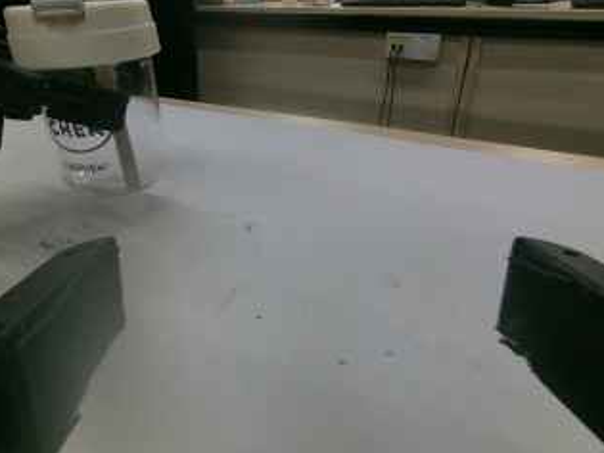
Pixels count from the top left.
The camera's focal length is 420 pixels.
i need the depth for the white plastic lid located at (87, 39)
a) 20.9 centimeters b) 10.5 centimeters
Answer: a
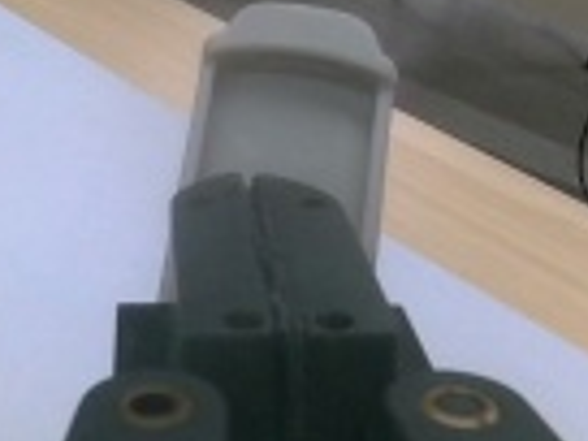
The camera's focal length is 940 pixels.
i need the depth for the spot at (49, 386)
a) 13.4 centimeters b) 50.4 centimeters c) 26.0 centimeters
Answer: c
